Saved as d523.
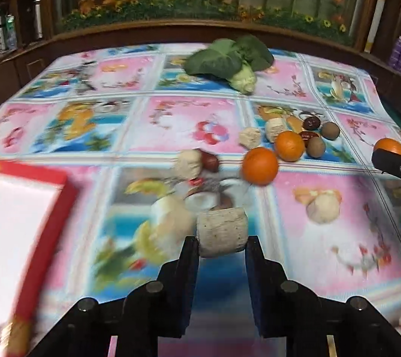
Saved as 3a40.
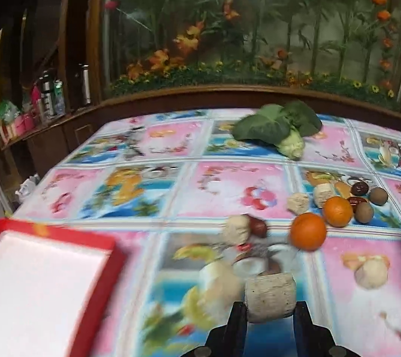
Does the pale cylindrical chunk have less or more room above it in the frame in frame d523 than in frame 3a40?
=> Less.
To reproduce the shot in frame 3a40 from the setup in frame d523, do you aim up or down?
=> Up.
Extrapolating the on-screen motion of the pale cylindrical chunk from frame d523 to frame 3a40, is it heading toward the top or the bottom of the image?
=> The bottom.
